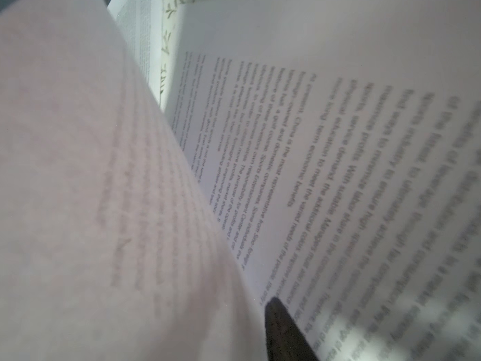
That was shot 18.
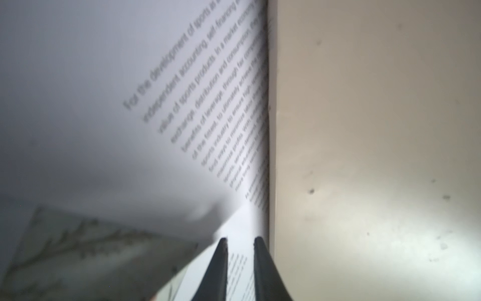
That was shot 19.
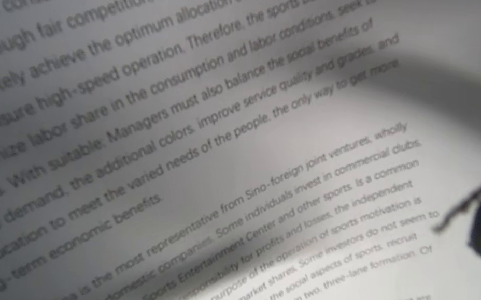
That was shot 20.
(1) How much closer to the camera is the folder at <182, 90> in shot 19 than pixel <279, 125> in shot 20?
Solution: 0.036 m
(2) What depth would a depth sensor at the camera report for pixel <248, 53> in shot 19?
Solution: Approximately 0.086 m
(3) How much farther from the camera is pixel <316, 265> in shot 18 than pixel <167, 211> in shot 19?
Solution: 0.034 m
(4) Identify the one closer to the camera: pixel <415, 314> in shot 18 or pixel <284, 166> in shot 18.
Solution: Pixel <415, 314> in shot 18
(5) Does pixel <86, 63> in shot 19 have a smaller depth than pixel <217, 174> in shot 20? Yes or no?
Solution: Yes
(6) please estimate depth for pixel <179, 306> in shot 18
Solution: Approximately 0.078 m
